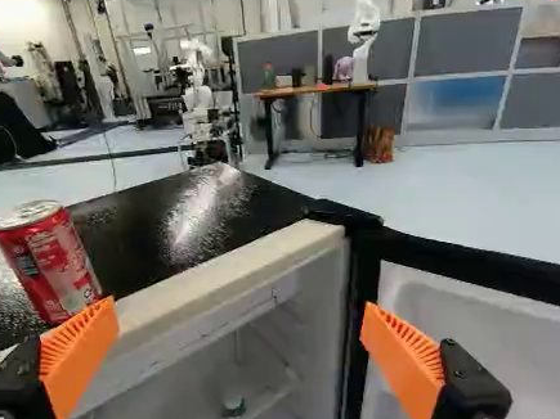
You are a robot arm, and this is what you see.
Question: Find the difference in distance from the camera, the point at (540, 134) versus the fridge at (143, 233). Answer in meters. A rough figure will do.
Answer: 3.1 meters

Question: Find the difference in distance from the camera, the point at (449, 52) versus the point at (348, 190). Answer in meters. A rough figure will do.
Answer: 0.7 meters

Question: I want to know how far the point at (485, 84) is from the fridge at (143, 233). Answer in meters. A rough figure will do.
Answer: 3.9 meters

Question: How far off is the point at (417, 88) from whoever took this picture? Answer in meters. A rough figure will do.
Answer: 3.4 meters

